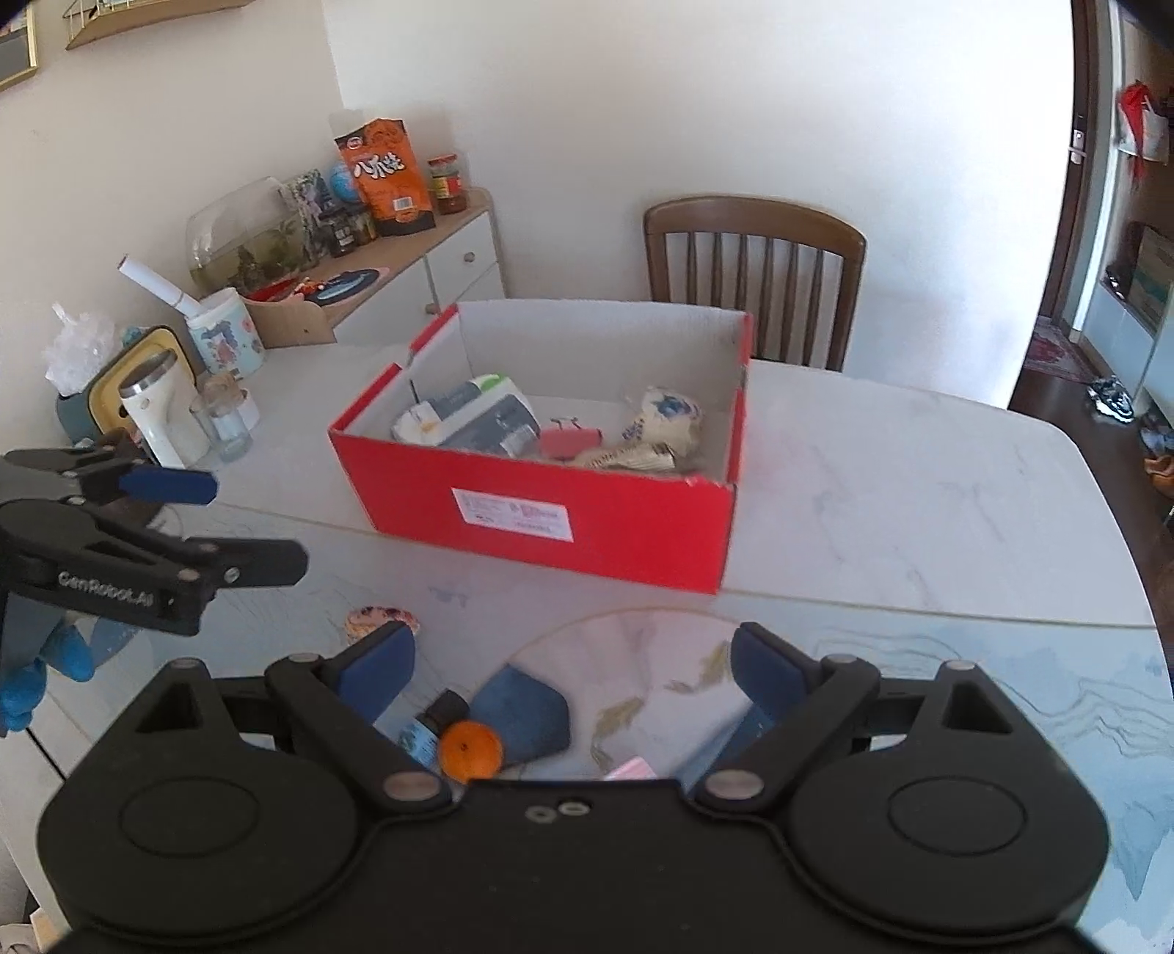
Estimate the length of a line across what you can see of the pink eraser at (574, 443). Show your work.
True size ≈ 5.3 cm
Edges: (539, 443), (601, 443)
Size in pixels = 601 - 539 = 62 px
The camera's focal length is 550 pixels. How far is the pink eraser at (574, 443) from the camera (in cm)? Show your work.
Distance = focal length · true size / size in pixels = 550 · 5.3 / 62 = 47.0 cm
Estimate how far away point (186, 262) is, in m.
0.727
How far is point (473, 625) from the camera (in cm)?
37.0
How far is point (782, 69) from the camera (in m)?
0.745
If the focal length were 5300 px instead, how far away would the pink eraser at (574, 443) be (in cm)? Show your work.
Distance = focal length · true size / size in pixels = 5300 · 5.3 / 62 = 453.1 cm
